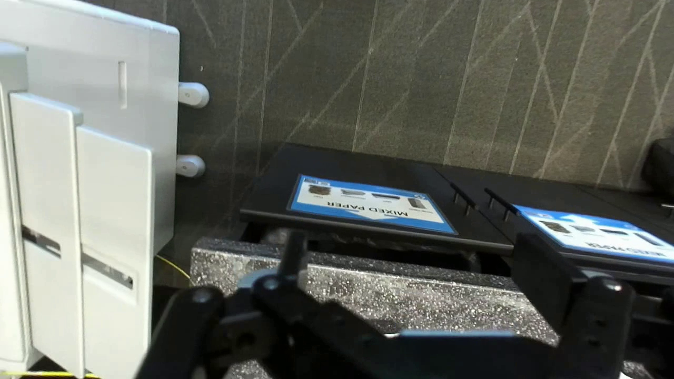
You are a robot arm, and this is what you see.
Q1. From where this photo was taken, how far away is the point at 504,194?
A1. 964 mm

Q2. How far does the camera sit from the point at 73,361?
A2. 461 mm

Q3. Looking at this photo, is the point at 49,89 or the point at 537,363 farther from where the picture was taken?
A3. The point at 49,89

